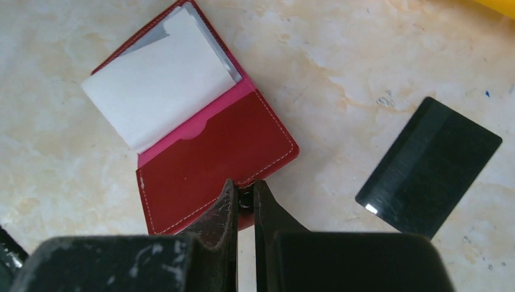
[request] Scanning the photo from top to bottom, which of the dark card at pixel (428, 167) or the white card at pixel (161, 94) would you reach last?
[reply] the dark card
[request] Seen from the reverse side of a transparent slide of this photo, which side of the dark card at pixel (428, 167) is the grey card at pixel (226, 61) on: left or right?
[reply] right
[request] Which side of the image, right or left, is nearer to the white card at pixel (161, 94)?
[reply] left
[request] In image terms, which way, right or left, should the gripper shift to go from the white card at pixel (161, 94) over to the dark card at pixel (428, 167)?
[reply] right
